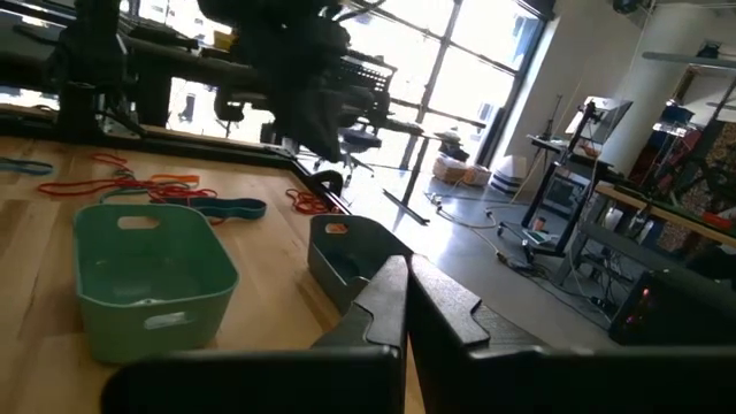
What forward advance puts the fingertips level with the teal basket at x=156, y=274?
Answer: Around 8.4 inches to go.
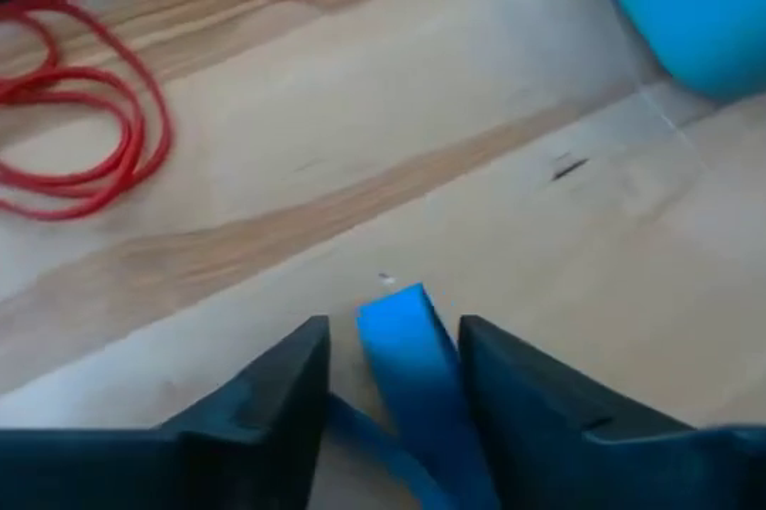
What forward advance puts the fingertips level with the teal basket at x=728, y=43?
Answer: Around 1.3 inches to go.
